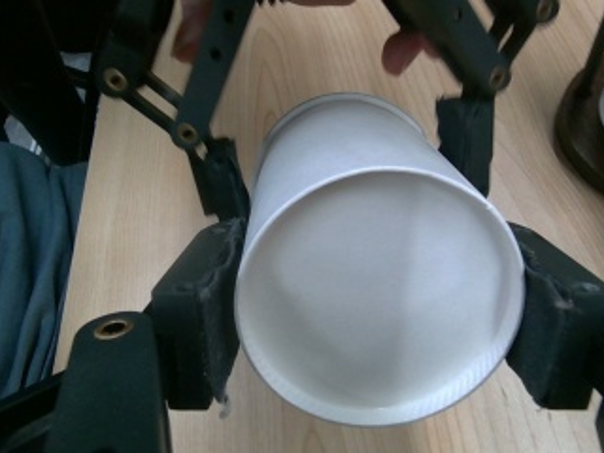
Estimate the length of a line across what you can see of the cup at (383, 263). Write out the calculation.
Actual size ~ 5.1 cm
Opposite edges: (246, 240), (523, 288)
Apparent size = sqrt((523 - 246)**2 + (288 - 240)**2) = 281 px
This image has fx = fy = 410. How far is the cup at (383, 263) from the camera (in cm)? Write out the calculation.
Depth = focal length * actual size / apparent size = 410 * 5.1 / 281 = 7.4 cm
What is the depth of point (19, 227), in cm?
23.5
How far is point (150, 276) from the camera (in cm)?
21.9
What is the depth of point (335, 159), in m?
0.075
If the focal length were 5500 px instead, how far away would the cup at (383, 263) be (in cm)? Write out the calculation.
Depth = focal length * actual size / apparent size = 5500 * 5.1 / 281 = 99.8 cm
